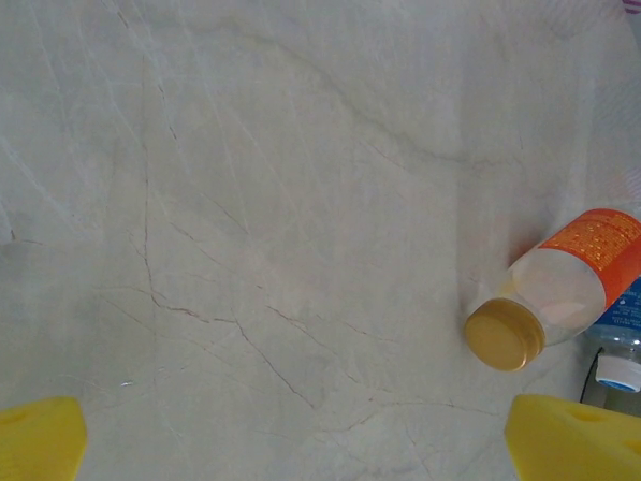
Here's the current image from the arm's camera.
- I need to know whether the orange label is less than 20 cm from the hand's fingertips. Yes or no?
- no
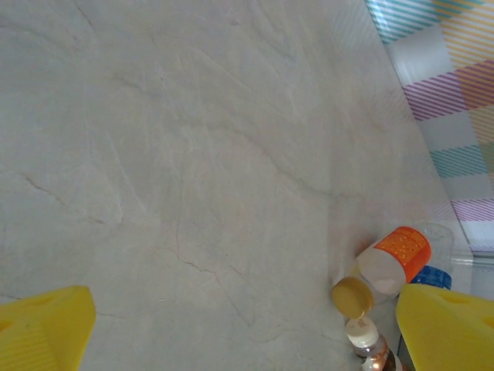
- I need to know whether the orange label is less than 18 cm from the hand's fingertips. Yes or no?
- no
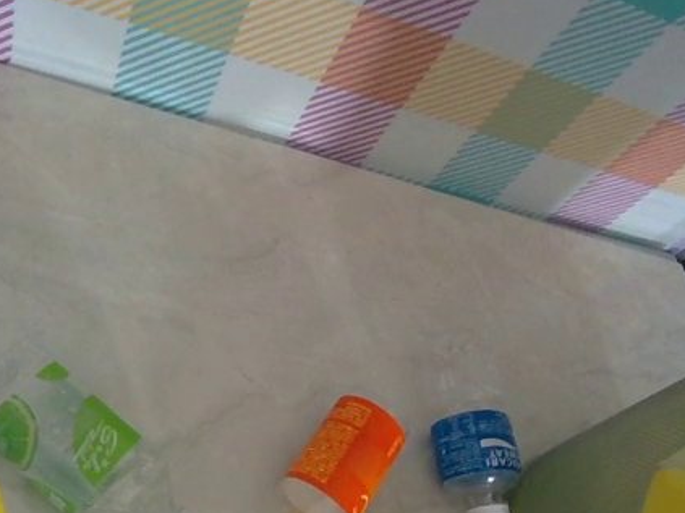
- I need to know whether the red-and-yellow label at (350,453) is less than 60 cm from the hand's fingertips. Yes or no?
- yes
